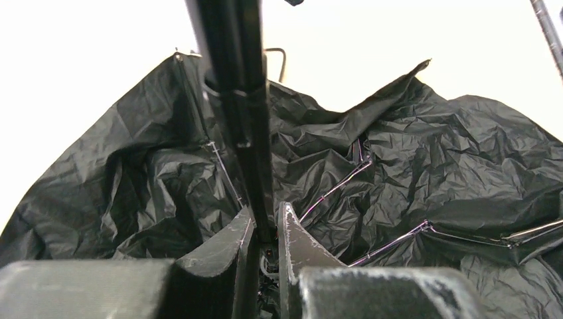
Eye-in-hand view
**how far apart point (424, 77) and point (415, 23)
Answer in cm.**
The distance is about 12.6 centimeters.

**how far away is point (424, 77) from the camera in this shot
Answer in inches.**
Looks like 17.9 inches.

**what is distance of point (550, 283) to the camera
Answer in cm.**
Point (550, 283) sits about 29.5 centimeters away.

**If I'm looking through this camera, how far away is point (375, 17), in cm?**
About 55.8 centimeters from the camera.

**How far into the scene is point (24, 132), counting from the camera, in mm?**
Estimated at 439 millimeters.

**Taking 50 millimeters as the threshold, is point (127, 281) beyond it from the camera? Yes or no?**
No.

